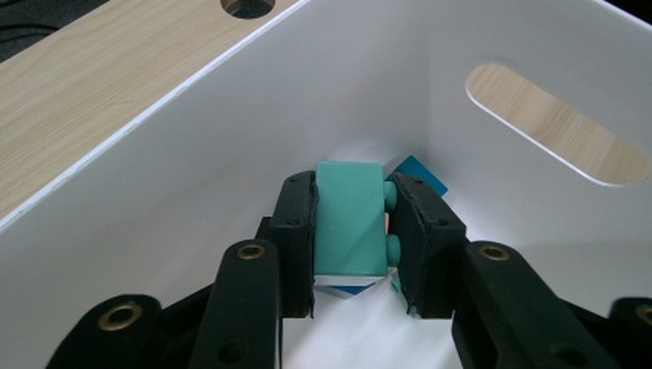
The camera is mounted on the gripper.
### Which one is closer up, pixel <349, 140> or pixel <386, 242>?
pixel <386, 242>

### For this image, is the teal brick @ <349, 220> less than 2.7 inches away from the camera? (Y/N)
N

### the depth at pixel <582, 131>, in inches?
10.8 inches

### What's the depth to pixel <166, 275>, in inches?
5.5 inches

